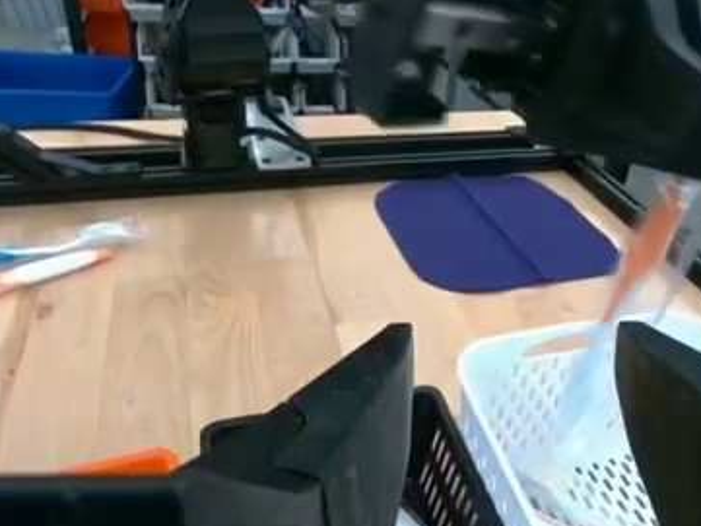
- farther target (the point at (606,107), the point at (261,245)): The point at (261,245)
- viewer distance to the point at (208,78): 54cm
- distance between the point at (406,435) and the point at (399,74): 9cm
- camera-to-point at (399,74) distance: 15cm
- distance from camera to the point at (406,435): 10cm
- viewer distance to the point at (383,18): 14cm
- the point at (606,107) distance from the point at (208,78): 42cm
